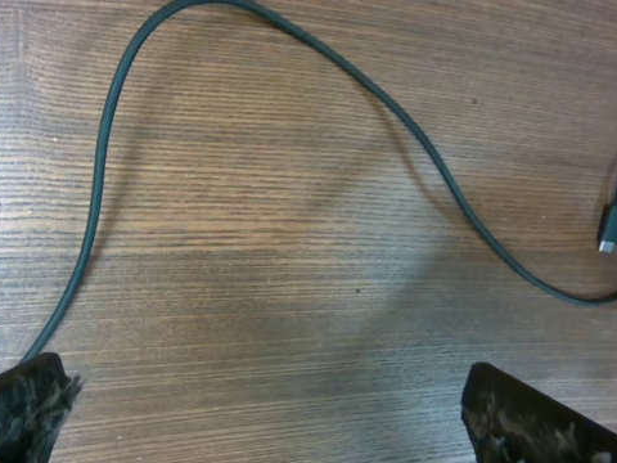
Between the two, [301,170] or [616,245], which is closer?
[301,170]

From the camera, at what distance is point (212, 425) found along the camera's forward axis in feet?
0.678

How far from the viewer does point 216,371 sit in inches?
8.05

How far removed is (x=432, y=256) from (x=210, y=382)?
0.138 metres

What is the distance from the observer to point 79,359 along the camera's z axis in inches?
7.15

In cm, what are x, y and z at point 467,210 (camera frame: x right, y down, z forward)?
(8.8, -1.2, 24.2)

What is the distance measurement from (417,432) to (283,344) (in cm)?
10.3

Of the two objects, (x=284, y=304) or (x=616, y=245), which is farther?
(x=616, y=245)

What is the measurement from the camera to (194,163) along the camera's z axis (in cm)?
19.0

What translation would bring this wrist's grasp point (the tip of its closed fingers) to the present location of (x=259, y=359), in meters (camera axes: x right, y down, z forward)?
(-0.016, 0.031, 0.117)

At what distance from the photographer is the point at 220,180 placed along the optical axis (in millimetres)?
195

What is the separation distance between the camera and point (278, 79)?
0.200 m

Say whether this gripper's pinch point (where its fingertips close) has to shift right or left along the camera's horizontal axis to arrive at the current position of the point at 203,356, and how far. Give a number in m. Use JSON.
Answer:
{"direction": "left", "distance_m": 0.042}

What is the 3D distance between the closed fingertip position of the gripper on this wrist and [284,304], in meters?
0.118

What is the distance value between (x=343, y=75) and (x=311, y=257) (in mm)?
93

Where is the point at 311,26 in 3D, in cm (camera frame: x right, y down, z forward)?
(0.1, -9.9, 20.3)

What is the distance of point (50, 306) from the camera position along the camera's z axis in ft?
0.576

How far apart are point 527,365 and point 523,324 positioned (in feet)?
0.091

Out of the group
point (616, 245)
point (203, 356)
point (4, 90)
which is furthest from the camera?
point (616, 245)

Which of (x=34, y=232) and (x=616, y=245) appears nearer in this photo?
(x=34, y=232)

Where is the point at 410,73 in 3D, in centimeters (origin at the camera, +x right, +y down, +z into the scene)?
(5.3, -8.2, 22.3)

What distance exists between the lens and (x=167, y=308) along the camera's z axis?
0.633ft

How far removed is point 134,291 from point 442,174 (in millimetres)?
172

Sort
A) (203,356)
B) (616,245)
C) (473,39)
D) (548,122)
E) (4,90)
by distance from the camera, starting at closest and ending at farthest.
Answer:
1. (4,90)
2. (203,356)
3. (473,39)
4. (548,122)
5. (616,245)

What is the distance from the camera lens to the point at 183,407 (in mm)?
201

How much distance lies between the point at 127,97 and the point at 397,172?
0.139 metres

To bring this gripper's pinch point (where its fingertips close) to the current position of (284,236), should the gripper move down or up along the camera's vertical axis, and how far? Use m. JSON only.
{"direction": "up", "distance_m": 0.032}
